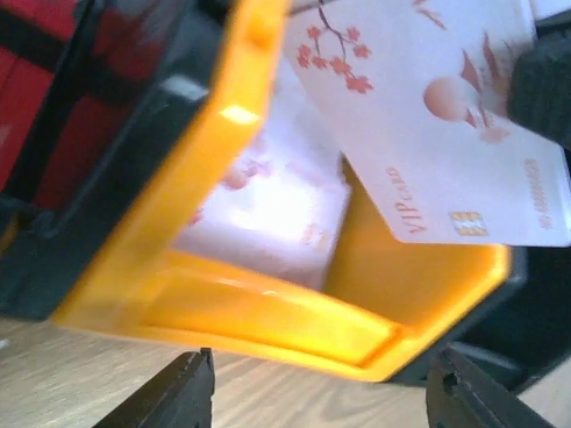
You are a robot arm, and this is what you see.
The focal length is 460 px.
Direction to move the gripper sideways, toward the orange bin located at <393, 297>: right.
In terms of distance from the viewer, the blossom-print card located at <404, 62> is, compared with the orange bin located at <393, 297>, closer.
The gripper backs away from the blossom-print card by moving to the left.
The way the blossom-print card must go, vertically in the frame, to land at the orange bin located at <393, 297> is down.
